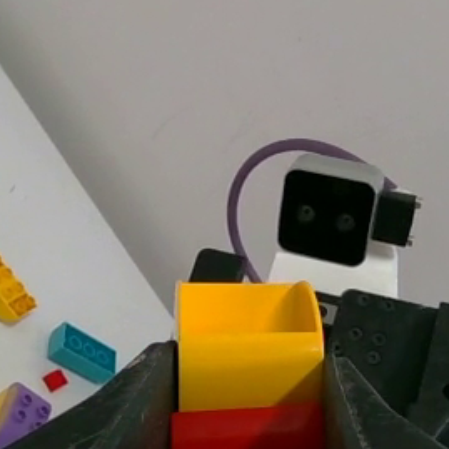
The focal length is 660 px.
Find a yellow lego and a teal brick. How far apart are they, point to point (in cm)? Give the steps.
Yellow lego: pixel (251, 338), depth ~ 14.3 cm
Teal brick: pixel (77, 351), depth ~ 60.1 cm
Gap across the image ~ 18.1 cm
Depth gap = 60.1 - 14.3 = 45.8 cm
Distance = sqrt(gap across the image**2 + depth gap**2) = sqrt(18.1**2 + 45.8**2) = 49.2 cm
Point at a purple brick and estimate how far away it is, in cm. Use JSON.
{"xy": [25, 413], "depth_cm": 48.7}
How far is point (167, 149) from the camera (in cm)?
80.8
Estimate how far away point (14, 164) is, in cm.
70.8
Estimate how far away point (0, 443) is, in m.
0.472
